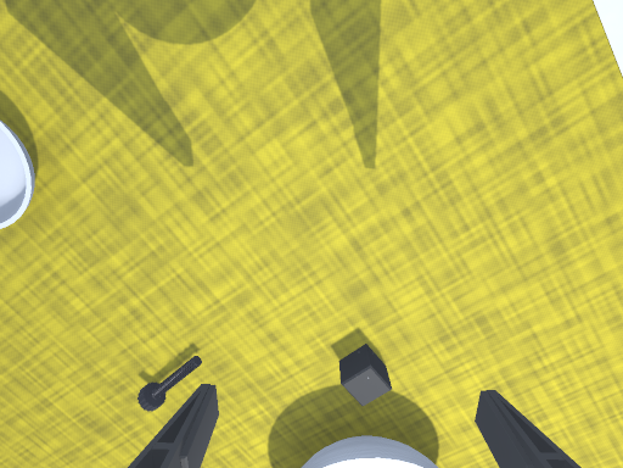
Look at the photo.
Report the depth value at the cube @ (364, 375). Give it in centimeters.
21.3
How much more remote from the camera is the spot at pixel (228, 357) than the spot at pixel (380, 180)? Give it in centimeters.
4.4
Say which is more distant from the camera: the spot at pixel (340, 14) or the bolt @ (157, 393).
bolt @ (157, 393)
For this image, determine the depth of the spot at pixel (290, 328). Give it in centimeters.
23.3
